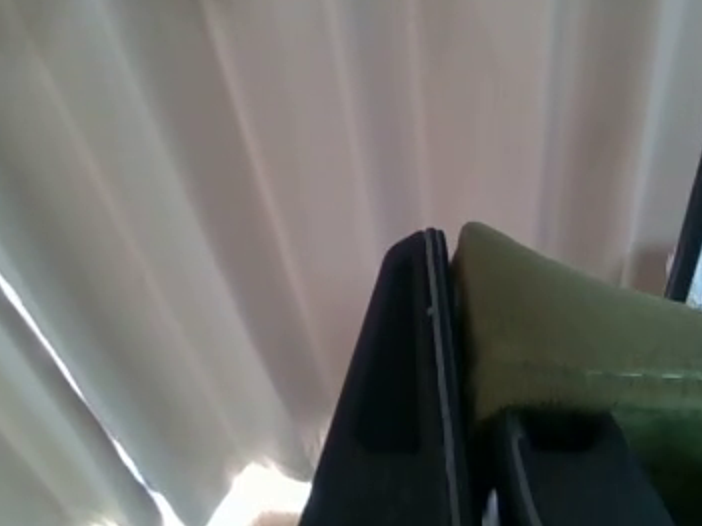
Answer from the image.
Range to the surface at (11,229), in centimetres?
From the viewpoint of this photo, the surface at (11,229) is 65.0 cm away.

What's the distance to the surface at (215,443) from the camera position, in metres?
Measured from the camera, the surface at (215,443) is 0.966 m away.

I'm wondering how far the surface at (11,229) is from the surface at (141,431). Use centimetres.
distance from the surface at (141,431) to the surface at (11,229) is roughly 34.6 cm

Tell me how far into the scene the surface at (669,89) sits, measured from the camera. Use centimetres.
From the viewpoint of this photo, the surface at (669,89) is 80.6 cm away.

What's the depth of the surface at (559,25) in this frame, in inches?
The surface at (559,25) is at a depth of 27.4 in.

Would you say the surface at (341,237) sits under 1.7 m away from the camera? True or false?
true

